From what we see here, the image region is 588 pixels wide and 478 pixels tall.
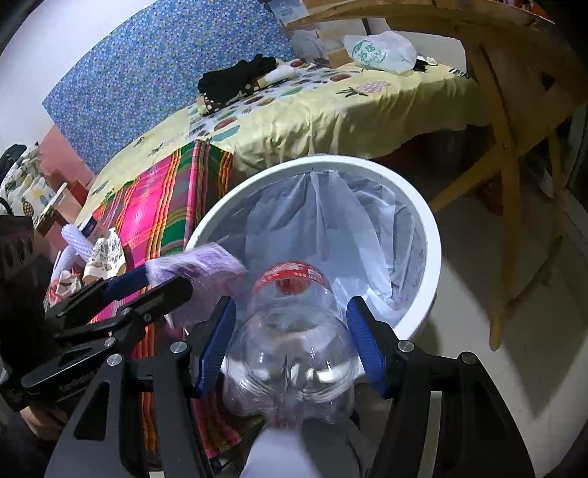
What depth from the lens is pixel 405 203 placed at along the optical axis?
0.192 m

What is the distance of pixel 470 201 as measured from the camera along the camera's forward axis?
728 millimetres

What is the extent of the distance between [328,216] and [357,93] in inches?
20.49

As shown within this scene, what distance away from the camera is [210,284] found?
0.141 metres

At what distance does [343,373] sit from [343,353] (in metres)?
0.012

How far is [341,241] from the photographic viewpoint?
0.994ft

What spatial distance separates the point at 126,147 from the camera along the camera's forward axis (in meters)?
1.134

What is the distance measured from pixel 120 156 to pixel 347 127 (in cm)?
136.5

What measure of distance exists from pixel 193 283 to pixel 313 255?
19.7 cm

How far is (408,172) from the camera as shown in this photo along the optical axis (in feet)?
2.712

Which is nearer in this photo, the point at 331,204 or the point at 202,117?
the point at 331,204

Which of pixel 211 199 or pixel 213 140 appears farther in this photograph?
pixel 213 140

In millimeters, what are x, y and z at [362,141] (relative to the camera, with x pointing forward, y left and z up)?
(591, -195, 277)

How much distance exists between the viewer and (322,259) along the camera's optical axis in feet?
1.032

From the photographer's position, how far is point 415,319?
0.398ft

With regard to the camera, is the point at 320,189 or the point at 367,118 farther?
the point at 367,118

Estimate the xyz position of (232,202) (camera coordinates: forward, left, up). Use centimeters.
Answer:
(26.1, 7.2, 4.3)

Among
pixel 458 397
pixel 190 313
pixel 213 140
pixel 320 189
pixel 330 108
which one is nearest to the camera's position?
pixel 458 397

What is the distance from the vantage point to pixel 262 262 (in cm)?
29.9

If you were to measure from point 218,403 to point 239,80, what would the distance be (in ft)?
3.789

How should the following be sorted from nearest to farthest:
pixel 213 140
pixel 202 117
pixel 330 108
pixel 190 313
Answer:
pixel 190 313 < pixel 330 108 < pixel 213 140 < pixel 202 117

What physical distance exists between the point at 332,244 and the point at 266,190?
0.369ft

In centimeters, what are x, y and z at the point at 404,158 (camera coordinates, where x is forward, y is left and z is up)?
(76.6, -41.8, 30.8)
